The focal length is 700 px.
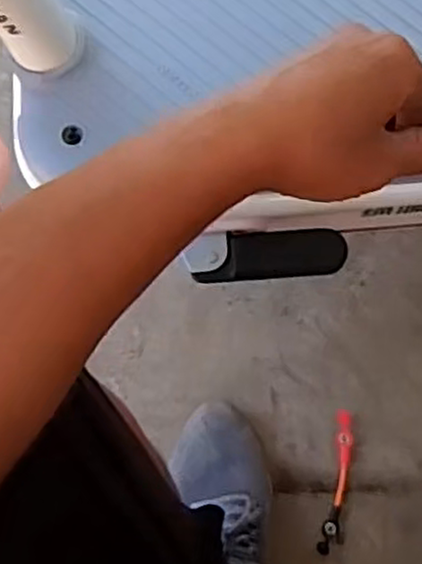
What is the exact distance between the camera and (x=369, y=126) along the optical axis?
1.010 ft

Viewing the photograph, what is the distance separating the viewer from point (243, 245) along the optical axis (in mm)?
587

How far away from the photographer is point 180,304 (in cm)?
85.2

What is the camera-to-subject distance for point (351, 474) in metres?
0.752

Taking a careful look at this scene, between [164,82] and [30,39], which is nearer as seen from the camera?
[30,39]

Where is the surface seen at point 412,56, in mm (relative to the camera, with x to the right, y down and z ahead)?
(94, -105, 315)

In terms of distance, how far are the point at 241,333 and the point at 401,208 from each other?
0.984ft

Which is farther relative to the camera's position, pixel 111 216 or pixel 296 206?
pixel 296 206

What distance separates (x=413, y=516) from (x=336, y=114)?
56.5cm

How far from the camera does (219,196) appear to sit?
0.293m

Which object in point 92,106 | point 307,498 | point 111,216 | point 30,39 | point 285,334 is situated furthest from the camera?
point 285,334

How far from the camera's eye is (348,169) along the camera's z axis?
0.306m

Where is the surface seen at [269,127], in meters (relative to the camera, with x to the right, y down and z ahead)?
(0.024, -0.064, 0.289)

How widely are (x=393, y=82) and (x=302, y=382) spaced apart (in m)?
0.507

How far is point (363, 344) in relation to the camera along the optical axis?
0.799 meters

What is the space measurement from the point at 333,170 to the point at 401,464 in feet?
1.749

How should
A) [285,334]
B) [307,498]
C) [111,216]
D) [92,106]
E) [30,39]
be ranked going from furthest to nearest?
[285,334] > [307,498] > [92,106] > [30,39] > [111,216]

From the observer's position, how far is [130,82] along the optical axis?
1.756ft

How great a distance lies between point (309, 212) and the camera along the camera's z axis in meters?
0.598

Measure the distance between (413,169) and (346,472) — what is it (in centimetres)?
48.4

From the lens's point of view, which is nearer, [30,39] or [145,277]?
[145,277]

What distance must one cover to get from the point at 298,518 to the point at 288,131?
0.542 m

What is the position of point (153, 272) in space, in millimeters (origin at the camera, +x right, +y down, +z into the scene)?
(-24, -5, 304)
